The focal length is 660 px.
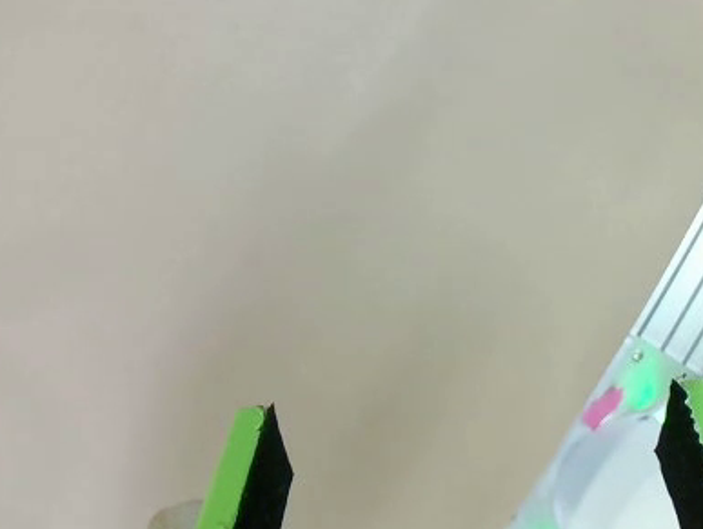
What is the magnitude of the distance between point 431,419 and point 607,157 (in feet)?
0.583

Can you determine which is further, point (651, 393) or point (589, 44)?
point (651, 393)

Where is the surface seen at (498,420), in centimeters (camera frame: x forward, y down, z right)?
(36.8, 9.1, 8.4)

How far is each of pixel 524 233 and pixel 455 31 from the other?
0.114 meters

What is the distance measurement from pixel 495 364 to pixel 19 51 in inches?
12.20

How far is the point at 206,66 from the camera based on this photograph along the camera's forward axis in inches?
12.43

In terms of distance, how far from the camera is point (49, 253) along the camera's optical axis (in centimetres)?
32.5

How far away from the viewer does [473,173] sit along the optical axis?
1.111 ft

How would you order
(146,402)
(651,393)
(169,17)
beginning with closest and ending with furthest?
(169,17), (146,402), (651,393)

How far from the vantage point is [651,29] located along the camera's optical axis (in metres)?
0.333

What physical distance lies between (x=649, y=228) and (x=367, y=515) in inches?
9.31

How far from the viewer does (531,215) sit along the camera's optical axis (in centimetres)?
34.6

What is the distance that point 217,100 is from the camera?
319 mm

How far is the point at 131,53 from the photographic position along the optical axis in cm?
31.1

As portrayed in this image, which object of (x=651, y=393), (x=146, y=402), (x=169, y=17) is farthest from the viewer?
(x=651, y=393)

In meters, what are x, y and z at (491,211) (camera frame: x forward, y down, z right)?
(0.344, -0.028, 0.074)

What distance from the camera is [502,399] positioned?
14.36 inches

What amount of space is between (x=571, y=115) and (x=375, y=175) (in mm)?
113

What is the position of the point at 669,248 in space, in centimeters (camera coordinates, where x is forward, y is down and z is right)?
(35.9, -0.9, 18.8)

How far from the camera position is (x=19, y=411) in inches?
13.34

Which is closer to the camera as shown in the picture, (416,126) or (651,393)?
(416,126)

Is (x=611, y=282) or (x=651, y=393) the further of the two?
(x=651, y=393)

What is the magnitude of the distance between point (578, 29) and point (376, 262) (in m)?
0.168
